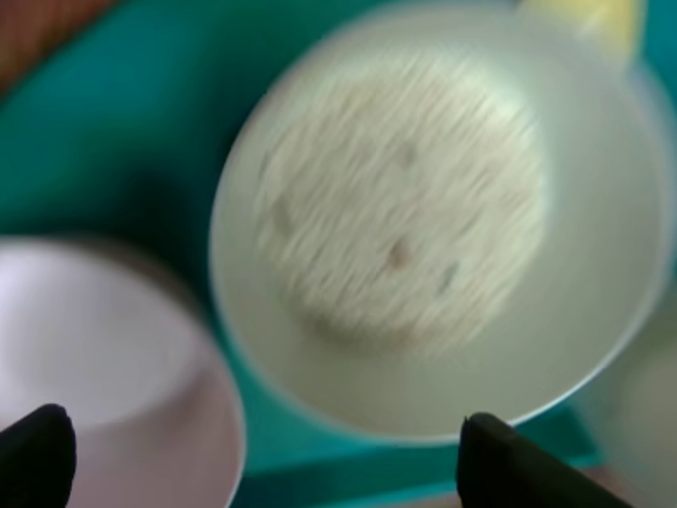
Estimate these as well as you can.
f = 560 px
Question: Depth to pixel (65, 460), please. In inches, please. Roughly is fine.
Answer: 4 in

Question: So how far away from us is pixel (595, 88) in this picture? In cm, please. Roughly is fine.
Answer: 15 cm

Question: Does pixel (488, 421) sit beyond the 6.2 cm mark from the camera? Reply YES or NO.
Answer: YES

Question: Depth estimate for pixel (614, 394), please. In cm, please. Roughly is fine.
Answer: 17 cm

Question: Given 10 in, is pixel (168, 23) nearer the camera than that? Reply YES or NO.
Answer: YES

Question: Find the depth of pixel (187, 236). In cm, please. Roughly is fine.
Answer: 18 cm

